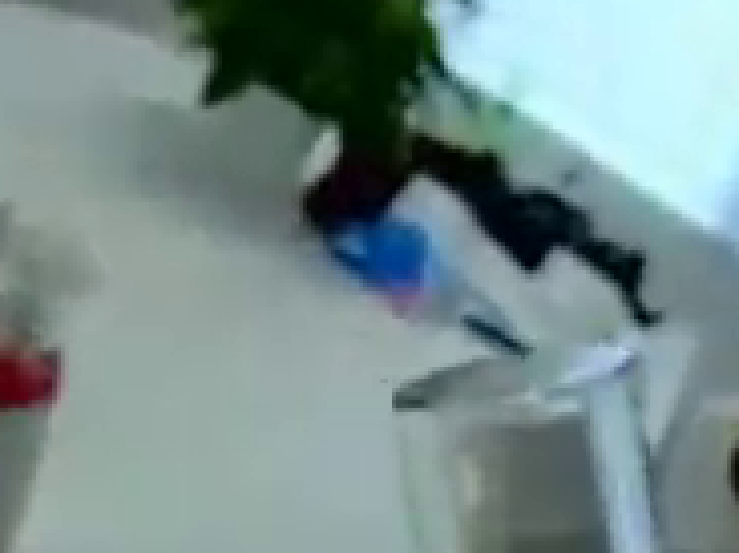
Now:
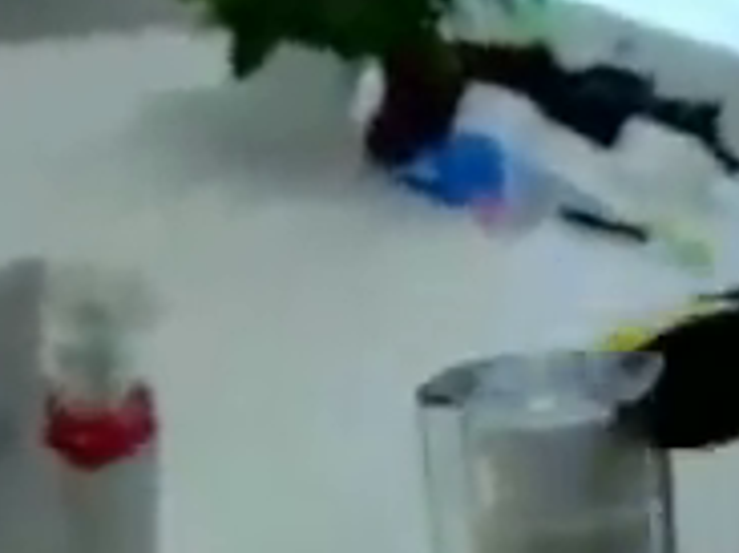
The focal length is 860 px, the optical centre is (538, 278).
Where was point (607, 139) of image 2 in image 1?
[530, 262]
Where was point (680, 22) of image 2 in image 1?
[632, 168]
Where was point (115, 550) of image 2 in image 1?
out of view
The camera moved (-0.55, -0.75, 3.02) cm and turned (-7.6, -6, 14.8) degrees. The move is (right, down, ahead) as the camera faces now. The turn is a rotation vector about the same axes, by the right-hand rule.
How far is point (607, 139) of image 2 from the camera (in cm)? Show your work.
Same point in image 1: (530, 262)
Lens distortion: small
With the camera's turn undone = (530, 262) rotated by (7.6, 6, -14.8) degrees = (601, 139)
Shift in x = 601 - 607 = -6 px, too small to triangulate
Depth ~ 129.5 cm
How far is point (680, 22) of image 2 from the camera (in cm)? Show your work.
Same point in image 1: (632, 168)
Lens distortion: too large to triangulate
Depth ~ 215.6 cm
